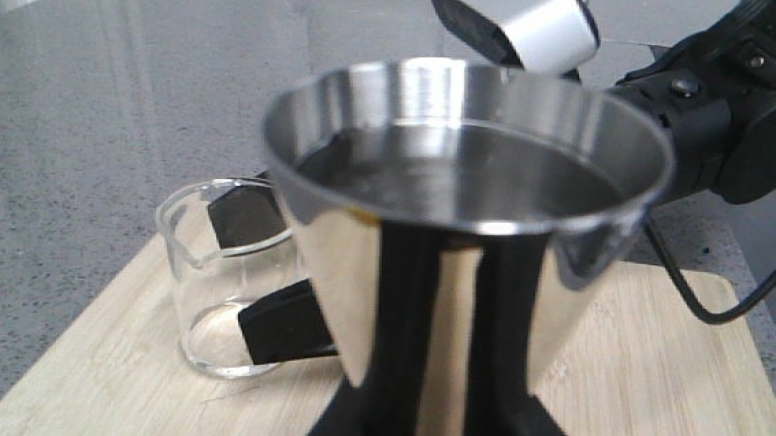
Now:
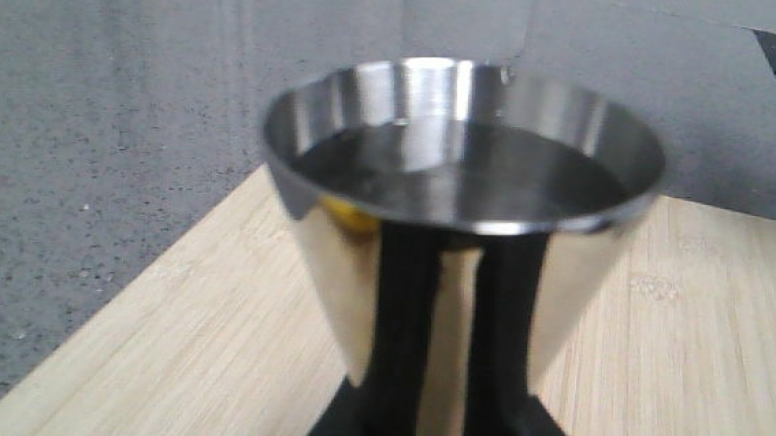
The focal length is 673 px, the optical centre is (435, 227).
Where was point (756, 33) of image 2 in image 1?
[651, 48]
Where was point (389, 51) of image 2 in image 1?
hidden
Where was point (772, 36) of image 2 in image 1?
[666, 50]
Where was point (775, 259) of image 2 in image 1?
[667, 311]
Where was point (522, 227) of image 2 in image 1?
moved
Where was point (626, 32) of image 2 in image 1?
hidden
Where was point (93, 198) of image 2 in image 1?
out of view
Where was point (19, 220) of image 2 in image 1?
out of view
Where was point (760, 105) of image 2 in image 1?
hidden
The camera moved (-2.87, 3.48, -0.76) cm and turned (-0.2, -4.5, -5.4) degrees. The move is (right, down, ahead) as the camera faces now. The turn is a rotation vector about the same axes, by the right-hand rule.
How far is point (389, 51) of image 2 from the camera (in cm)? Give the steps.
In image 1: hidden, so can't triangulate
Depth ≈ 53.6 cm
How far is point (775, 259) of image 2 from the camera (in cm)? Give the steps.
In image 1: (667, 311)
Lens distortion: small
Without the rotation = (667, 311) rotated by (0.2, 4.5, 5.4) degrees = (718, 336)
Disparity in y = 336 − 259 = 77 px
Pixels from centre = 336 − 227 = 109 px
Depth = (focal length × move down − pixels from centre × move ahead) ÷ disparity = (673 × 3.48 − 109 × (-0.76)) ÷ 77 = (2342.04 − (-82.84)) ÷ 77 = 2424.88 ÷ 77 = 31.5 cm
